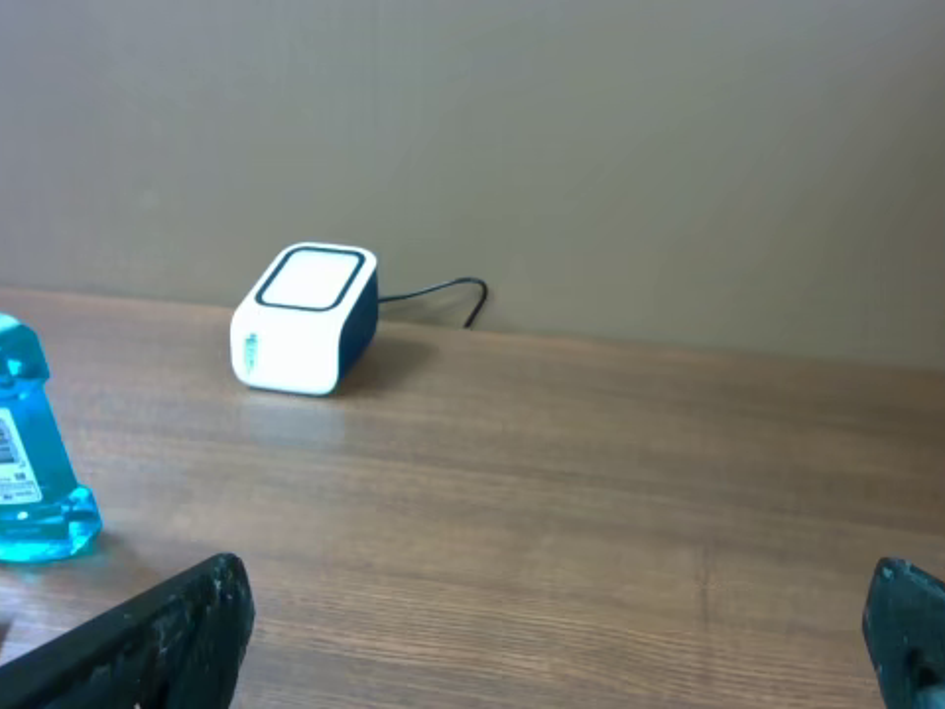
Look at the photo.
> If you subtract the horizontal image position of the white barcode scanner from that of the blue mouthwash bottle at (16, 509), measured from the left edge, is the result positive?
no
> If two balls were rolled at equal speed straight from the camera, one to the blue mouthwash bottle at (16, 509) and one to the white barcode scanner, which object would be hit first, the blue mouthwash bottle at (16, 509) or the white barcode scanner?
the blue mouthwash bottle
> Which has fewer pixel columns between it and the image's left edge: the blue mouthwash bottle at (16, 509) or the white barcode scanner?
the blue mouthwash bottle
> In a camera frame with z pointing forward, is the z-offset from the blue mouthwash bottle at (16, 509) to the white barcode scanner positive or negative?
positive
